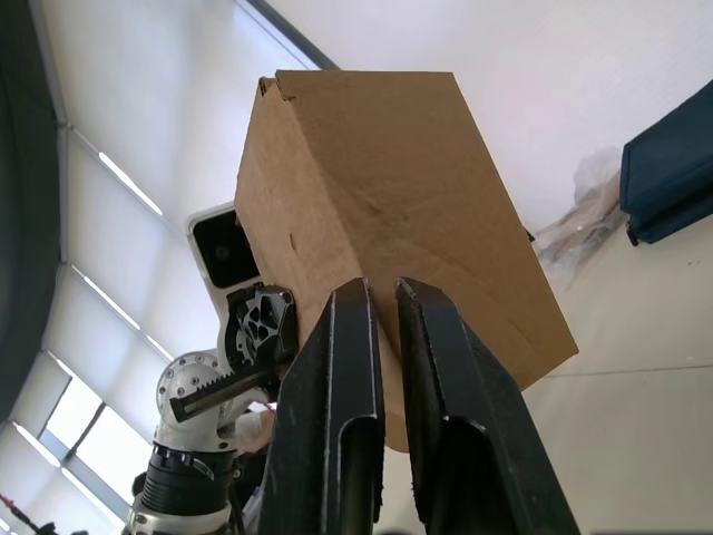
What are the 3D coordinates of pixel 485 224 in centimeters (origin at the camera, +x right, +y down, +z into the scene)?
(3.7, -1.2, 12.9)

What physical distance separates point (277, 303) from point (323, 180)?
7.1 cm

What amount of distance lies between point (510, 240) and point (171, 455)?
24.9 centimetres

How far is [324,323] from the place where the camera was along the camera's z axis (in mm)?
75

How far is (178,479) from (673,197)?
488mm

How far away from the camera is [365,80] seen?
124 millimetres

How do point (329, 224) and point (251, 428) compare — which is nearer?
point (329, 224)

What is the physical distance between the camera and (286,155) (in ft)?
0.402

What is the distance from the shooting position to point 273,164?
13.2cm

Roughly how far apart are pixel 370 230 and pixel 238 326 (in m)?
0.142

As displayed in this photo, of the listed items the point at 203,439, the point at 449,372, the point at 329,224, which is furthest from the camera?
the point at 203,439

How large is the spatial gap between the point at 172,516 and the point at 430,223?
0.904 feet

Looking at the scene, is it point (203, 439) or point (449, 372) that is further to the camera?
point (203, 439)

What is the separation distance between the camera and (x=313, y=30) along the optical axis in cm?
97.3

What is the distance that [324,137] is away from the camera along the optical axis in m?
0.113

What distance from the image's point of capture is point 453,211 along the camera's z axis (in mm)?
126

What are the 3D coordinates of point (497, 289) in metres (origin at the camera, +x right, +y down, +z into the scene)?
(0.040, 0.007, 0.125)

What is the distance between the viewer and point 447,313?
0.076 meters

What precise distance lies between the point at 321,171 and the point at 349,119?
19 mm

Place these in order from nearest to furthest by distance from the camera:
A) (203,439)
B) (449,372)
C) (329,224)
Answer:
(449,372) < (329,224) < (203,439)

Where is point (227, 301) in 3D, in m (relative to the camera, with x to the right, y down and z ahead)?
(-0.068, 0.019, 0.229)

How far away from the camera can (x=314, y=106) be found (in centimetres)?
11.4

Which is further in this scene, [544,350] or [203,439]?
[203,439]
